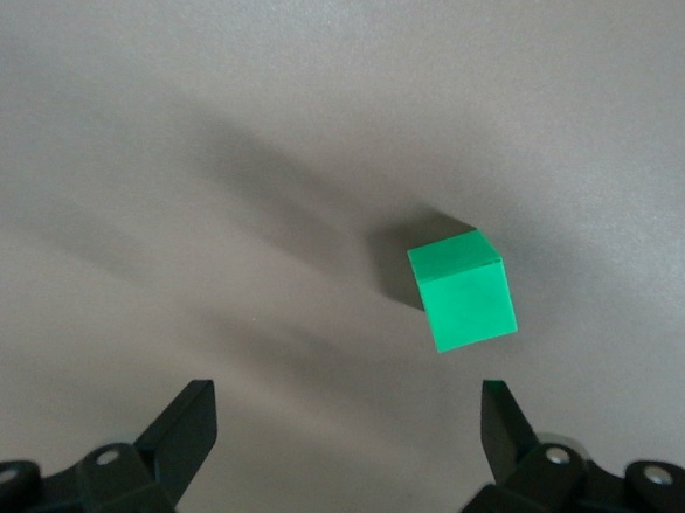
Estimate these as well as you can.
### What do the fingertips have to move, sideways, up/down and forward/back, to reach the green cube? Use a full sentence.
Along the gripper's own axes, the green cube is offset from the fingertips by 4.2 centimeters to the right, 4.1 centimeters up and 0.5 centimeters forward.

